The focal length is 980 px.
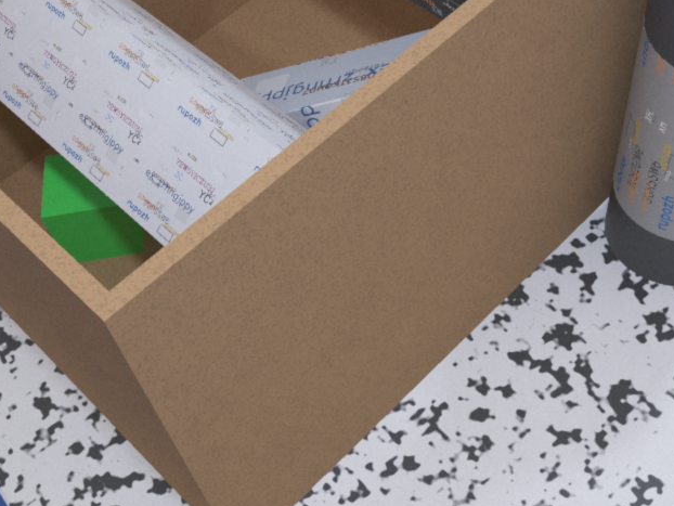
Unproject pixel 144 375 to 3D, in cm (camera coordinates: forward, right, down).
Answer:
(32.2, -6.3, 4.0)

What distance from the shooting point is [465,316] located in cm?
50.8

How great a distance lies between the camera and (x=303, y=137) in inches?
12.75

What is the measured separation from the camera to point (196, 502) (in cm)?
44.7

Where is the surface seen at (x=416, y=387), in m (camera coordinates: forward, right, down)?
(0.512, 0.041, 0.070)

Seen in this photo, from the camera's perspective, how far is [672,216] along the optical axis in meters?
0.49

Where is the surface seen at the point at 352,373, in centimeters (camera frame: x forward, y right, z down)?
(44.4, 0.7, 5.4)

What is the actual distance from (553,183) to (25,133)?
330mm

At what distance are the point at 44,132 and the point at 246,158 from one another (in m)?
0.12

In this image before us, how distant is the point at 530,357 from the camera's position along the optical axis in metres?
0.52

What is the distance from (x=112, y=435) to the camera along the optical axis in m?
0.51

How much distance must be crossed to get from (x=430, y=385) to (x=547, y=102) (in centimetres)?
16.2

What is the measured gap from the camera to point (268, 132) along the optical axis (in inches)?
17.38

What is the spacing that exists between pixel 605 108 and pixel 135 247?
0.27 metres

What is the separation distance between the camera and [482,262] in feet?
1.59

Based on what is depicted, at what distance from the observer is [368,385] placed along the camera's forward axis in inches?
18.31
